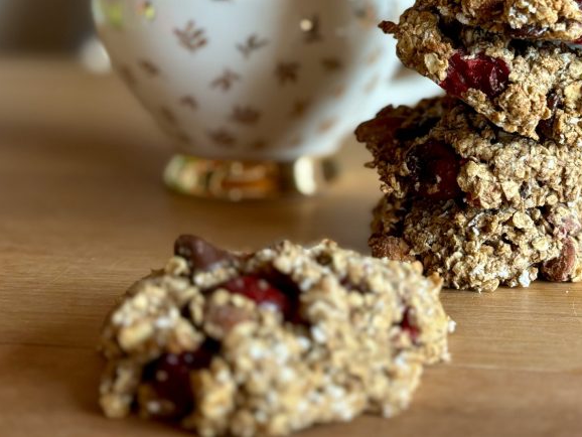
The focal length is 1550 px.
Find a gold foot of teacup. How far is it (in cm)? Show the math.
Position in the image: (247, 176)
Endpoints: (164, 178), (333, 176)
Span in pixels = √((333 - 164)² + (178 - 176)²) = 169 px
Physical span ≈ 5.0 cm
Depth = focal length × physical span / span in pixels = 1550 × 5.0 / 169 = 45.9 cm
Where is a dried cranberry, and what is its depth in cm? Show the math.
Position in the image: (265, 293)
Endpoints: (228, 279), (297, 305)
Span in pixels = √((297 - 228)² + (305 - 279)²) = 74 px
Physical span ≈ 1.5 cm
Depth = focal length × physical span / span in pixels = 1550 × 1.5 / 74 = 31.4 cm
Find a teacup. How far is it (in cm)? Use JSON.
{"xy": [254, 33], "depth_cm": 42.3}
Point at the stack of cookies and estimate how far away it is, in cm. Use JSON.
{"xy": [517, 55], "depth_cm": 36.4}
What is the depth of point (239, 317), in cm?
30.5
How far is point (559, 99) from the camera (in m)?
0.360
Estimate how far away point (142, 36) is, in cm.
42.8
